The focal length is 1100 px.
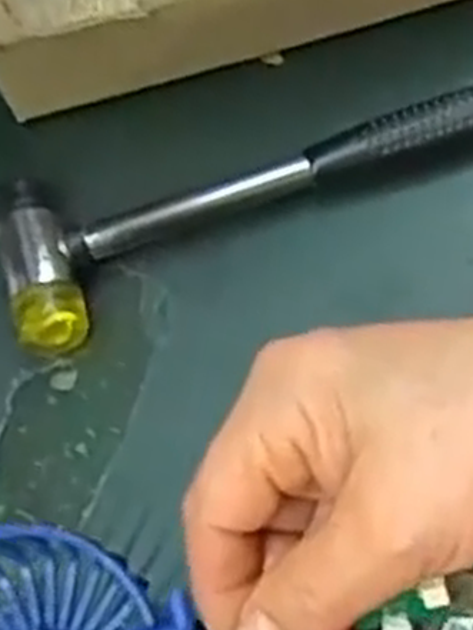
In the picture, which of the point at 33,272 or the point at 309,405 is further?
the point at 33,272

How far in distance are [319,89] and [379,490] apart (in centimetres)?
21.0

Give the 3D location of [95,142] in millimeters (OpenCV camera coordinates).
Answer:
(-53, -65, 419)

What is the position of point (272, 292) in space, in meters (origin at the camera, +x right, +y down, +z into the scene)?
(0.012, -0.008, 0.385)

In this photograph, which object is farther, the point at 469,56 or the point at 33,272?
the point at 469,56

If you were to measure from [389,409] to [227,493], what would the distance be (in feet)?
0.159

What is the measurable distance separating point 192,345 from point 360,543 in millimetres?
135

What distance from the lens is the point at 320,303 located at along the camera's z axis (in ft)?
1.256

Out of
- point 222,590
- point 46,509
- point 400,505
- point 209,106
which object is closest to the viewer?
point 400,505

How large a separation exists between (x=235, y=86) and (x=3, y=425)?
0.151m

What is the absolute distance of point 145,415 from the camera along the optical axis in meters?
0.378

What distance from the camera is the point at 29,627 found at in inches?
13.58

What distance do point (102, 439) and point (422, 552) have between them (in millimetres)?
145

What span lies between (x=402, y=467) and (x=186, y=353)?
0.135m

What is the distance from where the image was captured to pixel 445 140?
38.7 cm

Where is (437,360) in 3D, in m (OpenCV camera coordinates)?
(0.049, 0.011, 0.268)

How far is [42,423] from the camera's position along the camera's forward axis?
383mm

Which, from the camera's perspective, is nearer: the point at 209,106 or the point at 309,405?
the point at 309,405

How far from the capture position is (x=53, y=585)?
1.135 ft

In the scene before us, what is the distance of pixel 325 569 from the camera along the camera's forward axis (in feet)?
0.891

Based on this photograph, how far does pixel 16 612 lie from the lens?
0.347 m

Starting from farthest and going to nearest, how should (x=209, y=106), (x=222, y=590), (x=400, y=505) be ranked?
(x=209, y=106) > (x=222, y=590) > (x=400, y=505)

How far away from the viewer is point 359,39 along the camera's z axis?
423 millimetres
